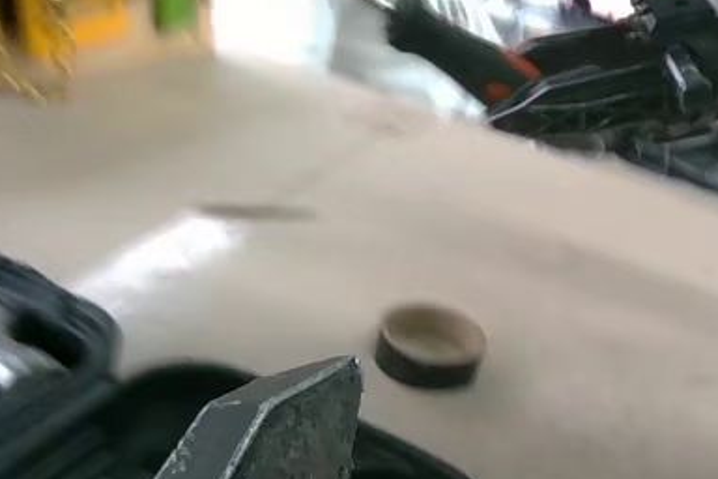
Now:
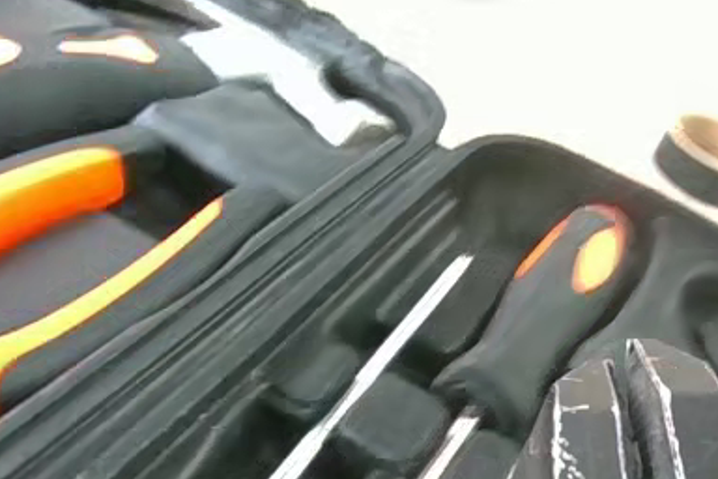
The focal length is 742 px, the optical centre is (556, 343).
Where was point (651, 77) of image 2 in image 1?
[403, 274]
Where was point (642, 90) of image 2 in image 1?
[388, 288]
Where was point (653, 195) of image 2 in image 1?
hidden
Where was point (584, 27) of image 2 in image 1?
[347, 233]
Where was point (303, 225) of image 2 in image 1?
out of view
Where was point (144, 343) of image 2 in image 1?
out of view
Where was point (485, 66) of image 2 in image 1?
[227, 283]
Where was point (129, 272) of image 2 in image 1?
out of view
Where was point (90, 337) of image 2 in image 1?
out of view
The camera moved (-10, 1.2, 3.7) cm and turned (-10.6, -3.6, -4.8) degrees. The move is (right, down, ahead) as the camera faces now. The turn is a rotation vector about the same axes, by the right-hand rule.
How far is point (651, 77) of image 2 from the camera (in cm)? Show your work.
Same point in image 1: (403, 274)
Lens distortion: small
Corrected for the turn = (403, 274) rotated by (10.6, 3.6, 4.8) degrees = (459, 122)
Shift in x = 459 - 651 = -192 px
Pixels from centre = 459 - 556 = -97 px
Depth = (focal length * move right - pixels from centre * move ahead) / shift = (742 * (-10) - (-97) * 3.7) / (-192) = (-7420 - (-358.9)) / (-192) = -7061.1 / (-192) = 36.8 cm
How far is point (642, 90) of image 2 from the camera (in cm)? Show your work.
Same point in image 1: (388, 288)
Lens distortion: small
Corrected for the turn = (388, 288) rotated by (10.6, 3.6, 4.8) degrees = (443, 136)
Shift in x = 443 - 642 = -199 px
Pixels from centre = 443 - 556 = -113 px
Depth = (focal length * move right - pixels from centre * move ahead) / shift = (742 * (-10) - (-113) * 3.7) / (-199) = (-7420 - (-418.1)) / (-199) = -7001.9 / (-199) = 35.2 cm
